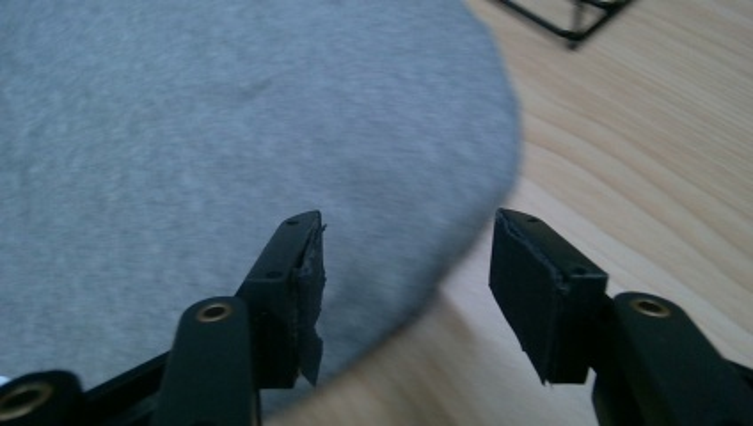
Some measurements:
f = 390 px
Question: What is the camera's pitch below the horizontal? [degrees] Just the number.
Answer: 62

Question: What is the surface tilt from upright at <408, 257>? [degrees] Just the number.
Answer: 90

